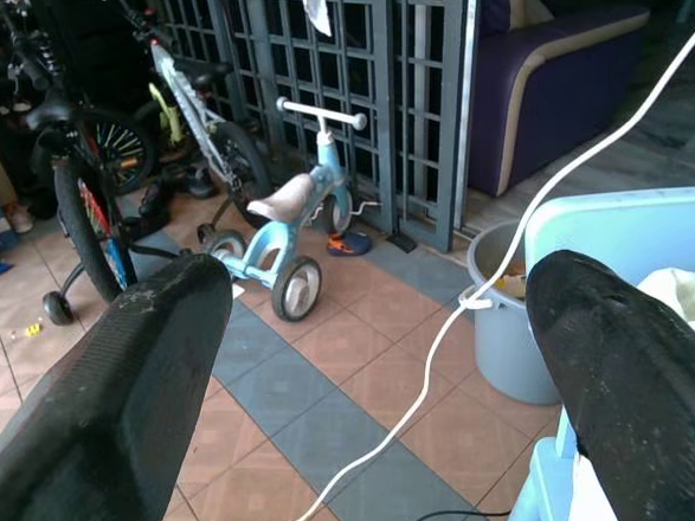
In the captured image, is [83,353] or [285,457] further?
[285,457]

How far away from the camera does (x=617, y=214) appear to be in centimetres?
46.2

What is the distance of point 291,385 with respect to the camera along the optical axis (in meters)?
1.111

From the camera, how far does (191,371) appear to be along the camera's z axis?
8.0 centimetres

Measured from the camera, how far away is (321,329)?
123.5 centimetres

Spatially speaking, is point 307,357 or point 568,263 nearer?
point 568,263

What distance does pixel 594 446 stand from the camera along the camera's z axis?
0.255 feet

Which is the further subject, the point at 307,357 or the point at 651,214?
the point at 307,357

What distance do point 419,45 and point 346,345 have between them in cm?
78.2

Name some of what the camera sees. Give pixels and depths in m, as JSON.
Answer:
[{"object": "grey bucket", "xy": [506, 326], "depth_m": 0.917}]

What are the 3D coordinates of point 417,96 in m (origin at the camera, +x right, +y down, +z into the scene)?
(0.190, -0.443, 1.288)

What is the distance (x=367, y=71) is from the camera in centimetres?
134.7

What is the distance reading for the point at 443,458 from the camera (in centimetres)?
94.1

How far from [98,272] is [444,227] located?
3.013 feet

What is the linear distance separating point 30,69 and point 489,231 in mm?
1305

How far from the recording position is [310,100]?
1.598m

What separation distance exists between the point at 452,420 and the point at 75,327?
102.6 cm

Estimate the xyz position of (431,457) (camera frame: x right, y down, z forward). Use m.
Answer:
(0.166, 0.388, 0.945)
